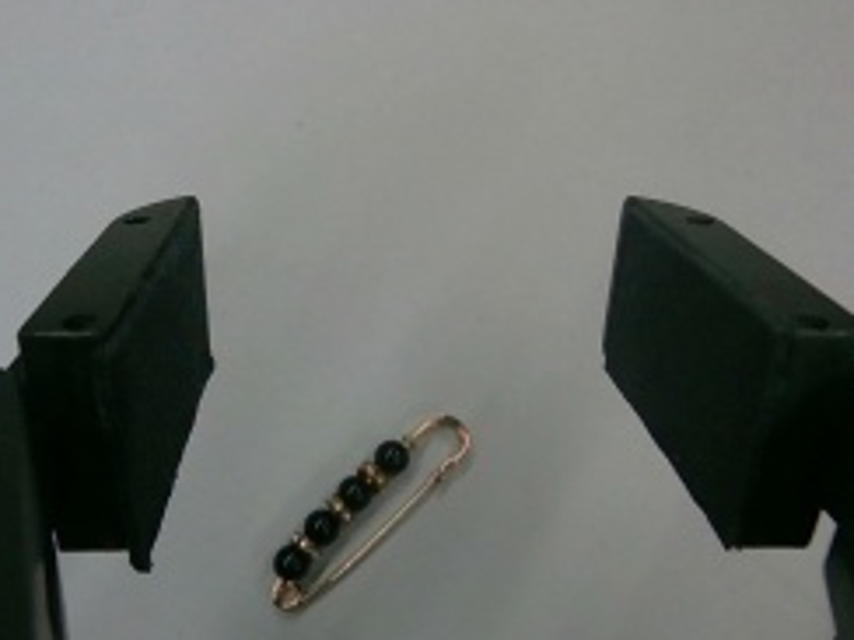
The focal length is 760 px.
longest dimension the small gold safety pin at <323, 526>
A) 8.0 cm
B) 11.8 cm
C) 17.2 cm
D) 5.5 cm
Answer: D) 5.5 cm
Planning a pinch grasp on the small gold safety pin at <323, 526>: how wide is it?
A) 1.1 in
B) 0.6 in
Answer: B) 0.6 in
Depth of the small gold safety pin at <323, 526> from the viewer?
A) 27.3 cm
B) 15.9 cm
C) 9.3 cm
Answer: B) 15.9 cm
